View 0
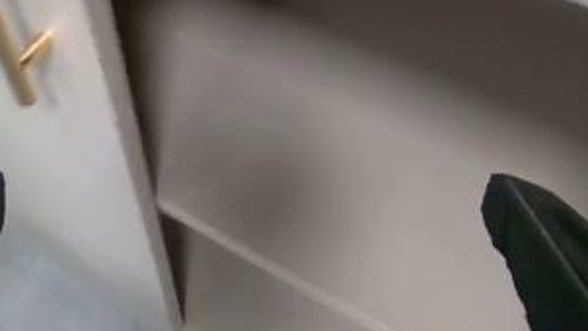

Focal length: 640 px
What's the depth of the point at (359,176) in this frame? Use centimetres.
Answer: Its depth is about 53.2 centimeters.
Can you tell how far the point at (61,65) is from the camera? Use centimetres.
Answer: It's 37.1 centimeters away.
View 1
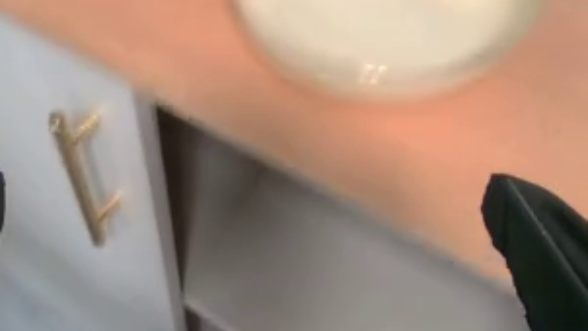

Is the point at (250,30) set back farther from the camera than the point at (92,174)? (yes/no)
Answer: No
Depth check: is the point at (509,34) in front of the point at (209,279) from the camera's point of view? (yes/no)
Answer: Yes
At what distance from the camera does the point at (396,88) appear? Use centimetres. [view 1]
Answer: Roughly 29.2 centimeters.
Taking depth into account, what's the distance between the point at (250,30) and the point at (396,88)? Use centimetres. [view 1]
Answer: Approximately 7.5 centimeters.
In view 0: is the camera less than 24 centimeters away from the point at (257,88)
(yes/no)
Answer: No
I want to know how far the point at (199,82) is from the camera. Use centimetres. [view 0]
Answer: The camera is 56.2 centimeters from the point at (199,82).
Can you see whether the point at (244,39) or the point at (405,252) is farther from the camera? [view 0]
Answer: The point at (244,39) is further.
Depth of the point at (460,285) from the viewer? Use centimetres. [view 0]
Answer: 49.2 centimeters from the camera.
